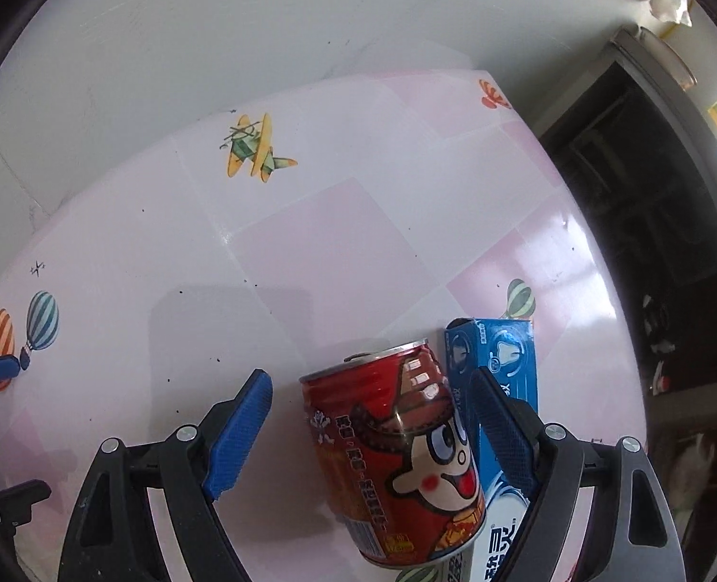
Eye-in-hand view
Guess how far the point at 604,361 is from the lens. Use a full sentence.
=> Along the camera's viewing axis, the point at 604,361 is 7.4 in out.
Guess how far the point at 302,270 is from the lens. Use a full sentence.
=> Along the camera's viewing axis, the point at 302,270 is 5.7 in out.
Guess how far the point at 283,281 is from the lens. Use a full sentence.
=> Along the camera's viewing axis, the point at 283,281 is 5.5 in out.
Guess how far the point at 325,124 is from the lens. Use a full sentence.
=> Along the camera's viewing axis, the point at 325,124 is 7.0 in out.
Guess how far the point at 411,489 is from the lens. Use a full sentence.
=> Along the camera's viewing axis, the point at 411,489 is 2.8 in out.
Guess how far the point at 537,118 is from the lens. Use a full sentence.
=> Along the camera's viewing axis, the point at 537,118 is 29.2 in out.
